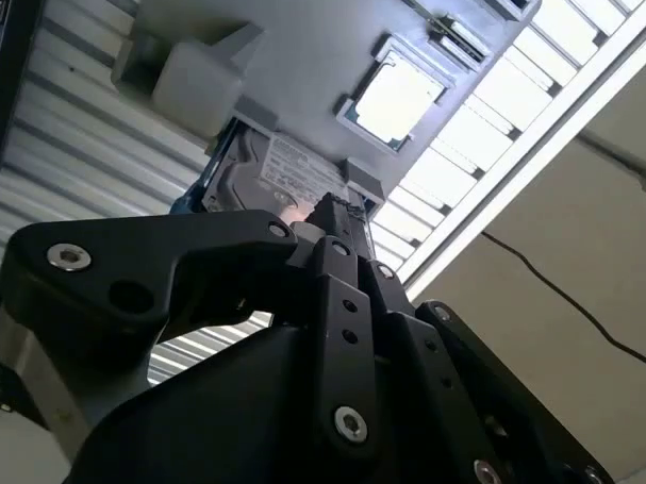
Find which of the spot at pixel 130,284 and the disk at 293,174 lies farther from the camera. The disk at 293,174
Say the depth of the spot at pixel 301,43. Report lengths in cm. Around 28.0 cm
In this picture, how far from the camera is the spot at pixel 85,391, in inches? Around 2.6 in
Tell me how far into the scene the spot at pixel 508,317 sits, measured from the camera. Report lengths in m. Around 1.483 m
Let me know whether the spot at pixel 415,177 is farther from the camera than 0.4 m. No
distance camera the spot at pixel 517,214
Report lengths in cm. Around 122.7 cm
